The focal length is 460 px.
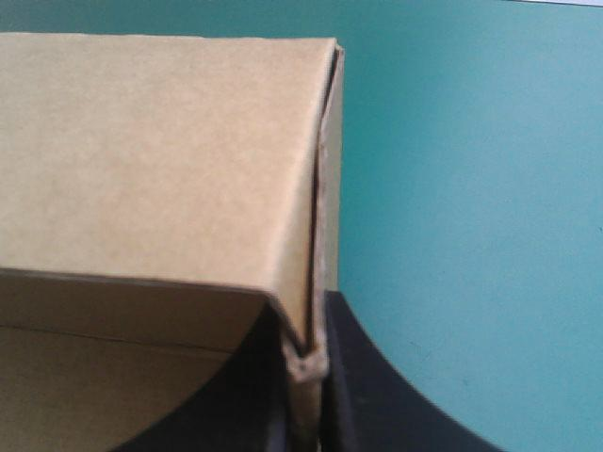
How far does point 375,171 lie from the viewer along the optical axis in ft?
1.023

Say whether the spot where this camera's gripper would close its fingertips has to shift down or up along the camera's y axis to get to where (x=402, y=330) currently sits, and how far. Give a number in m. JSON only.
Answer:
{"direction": "down", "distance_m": 0.035}

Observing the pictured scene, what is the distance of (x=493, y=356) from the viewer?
23.4cm

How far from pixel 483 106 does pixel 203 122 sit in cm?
26.3

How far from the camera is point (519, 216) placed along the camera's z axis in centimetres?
27.5

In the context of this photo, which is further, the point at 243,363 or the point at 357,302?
the point at 357,302

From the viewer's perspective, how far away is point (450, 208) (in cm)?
28.6

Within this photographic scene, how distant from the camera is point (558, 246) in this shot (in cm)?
26.0

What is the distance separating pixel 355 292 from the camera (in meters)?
0.266

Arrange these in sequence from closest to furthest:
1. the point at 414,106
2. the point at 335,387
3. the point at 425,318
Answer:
the point at 335,387 < the point at 425,318 < the point at 414,106

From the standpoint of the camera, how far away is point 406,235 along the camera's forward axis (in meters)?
0.281

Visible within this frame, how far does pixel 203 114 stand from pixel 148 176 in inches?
1.00

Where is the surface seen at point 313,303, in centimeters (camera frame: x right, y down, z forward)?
(0.3, 2.1, 9.7)

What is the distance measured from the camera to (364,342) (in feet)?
0.306

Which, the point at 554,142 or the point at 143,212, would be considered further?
the point at 554,142

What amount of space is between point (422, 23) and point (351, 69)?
2.92 inches

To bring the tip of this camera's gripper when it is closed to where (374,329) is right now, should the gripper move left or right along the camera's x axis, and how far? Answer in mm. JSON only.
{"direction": "right", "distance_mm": 39}

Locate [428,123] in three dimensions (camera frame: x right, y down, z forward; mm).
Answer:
(89, -56, 327)

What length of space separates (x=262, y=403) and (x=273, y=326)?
0.027 metres

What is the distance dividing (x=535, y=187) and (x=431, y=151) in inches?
2.64

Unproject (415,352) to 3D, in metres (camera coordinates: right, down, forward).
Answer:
(0.060, 0.077, 0.241)

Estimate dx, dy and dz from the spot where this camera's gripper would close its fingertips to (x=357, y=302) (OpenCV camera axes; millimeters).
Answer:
(31, 23, 140)

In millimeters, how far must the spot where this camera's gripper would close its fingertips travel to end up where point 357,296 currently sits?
147

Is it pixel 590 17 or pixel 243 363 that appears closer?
pixel 243 363

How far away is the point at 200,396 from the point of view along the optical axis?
2.89 inches

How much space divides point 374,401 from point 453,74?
320 millimetres

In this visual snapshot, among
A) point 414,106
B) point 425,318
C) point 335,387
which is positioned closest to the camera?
point 335,387
